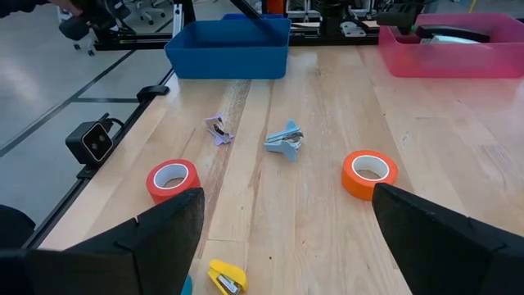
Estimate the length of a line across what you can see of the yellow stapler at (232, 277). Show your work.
Real size ≈ 3.2 cm
Endpoints: (210, 277), (246, 277)
Size in the image = 246 - 210 = 36 px
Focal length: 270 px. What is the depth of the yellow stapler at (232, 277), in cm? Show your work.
Distance from the camera = focal length · real size / size in the image = 270 · 3.2 / 36 = 24.0 cm
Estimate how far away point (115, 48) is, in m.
0.737
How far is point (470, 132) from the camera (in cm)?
38.5
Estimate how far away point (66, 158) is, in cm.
164.7
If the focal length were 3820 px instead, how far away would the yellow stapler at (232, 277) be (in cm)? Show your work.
Distance from the camera = focal length · real size / size in the image = 3820 · 3.2 / 36 = 339.6 cm
